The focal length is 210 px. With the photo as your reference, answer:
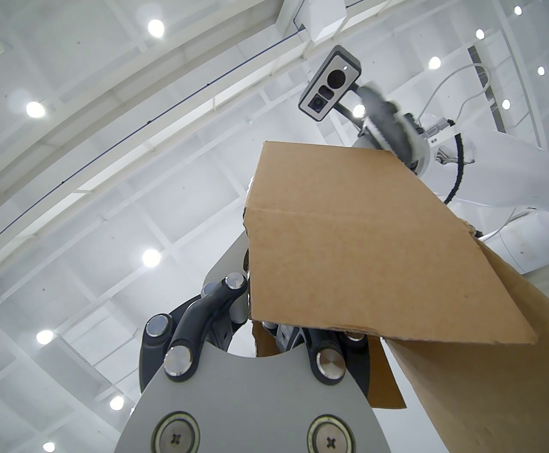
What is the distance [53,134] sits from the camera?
9.881ft

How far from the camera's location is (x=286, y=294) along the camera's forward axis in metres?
0.06

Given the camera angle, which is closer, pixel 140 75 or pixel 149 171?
pixel 140 75

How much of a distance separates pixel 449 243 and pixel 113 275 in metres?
5.03

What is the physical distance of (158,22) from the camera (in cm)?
262.9

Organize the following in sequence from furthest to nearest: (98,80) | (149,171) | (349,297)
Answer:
(149,171) > (98,80) > (349,297)

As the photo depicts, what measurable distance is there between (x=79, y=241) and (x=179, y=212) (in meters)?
1.97

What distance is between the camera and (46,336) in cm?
354.6

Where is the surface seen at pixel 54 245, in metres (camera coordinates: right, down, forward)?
(-4.058, 0.475, 3.757)

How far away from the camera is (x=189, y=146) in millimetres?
3736

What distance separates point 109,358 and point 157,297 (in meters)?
1.62

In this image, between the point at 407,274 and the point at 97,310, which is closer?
the point at 407,274

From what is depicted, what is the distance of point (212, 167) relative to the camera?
3.86m

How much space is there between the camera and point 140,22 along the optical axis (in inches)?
101.07

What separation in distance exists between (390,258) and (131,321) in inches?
205.92

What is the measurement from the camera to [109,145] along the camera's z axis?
332.7 centimetres

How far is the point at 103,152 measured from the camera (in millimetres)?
3328

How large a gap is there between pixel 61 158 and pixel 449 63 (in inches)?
273.04

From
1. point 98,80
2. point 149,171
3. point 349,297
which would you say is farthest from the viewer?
point 149,171

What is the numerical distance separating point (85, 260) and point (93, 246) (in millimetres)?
316

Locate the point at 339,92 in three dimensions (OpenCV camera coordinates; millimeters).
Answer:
(77, -135, 211)

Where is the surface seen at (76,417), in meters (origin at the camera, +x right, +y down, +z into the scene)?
(-3.748, 3.887, 3.579)
